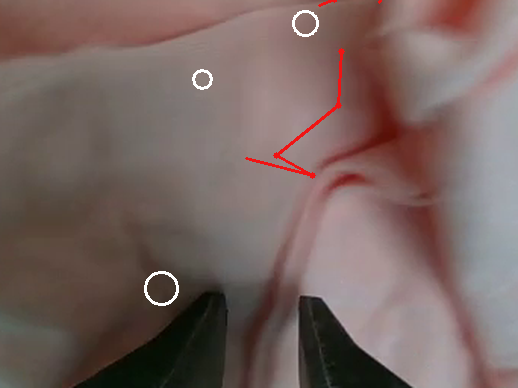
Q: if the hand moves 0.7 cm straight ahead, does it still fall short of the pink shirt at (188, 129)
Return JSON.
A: {"answer": true}
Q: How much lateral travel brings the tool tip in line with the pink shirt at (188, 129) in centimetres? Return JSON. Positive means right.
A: {"right_cm": -1.5}
